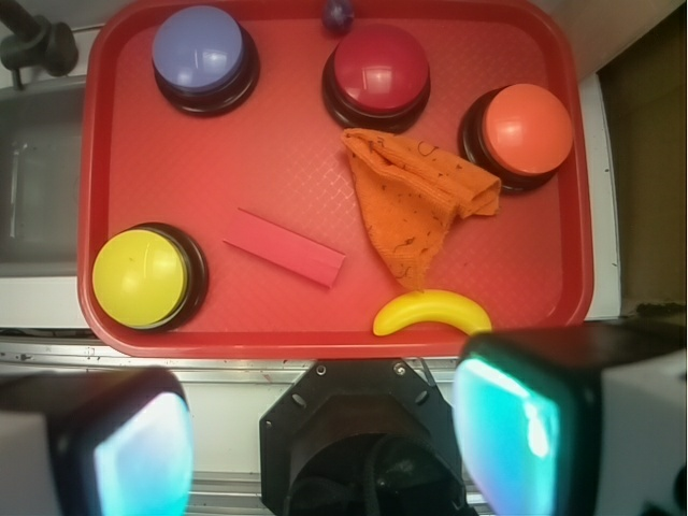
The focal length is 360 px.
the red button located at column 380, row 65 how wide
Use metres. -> Approx. 0.072 m
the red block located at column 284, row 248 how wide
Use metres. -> Approx. 0.027 m
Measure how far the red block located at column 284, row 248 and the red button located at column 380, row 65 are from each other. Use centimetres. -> Approx. 15.1 cm
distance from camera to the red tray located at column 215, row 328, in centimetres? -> Approx. 28.1 cm
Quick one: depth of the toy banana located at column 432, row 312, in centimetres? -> Approx. 26.4 cm
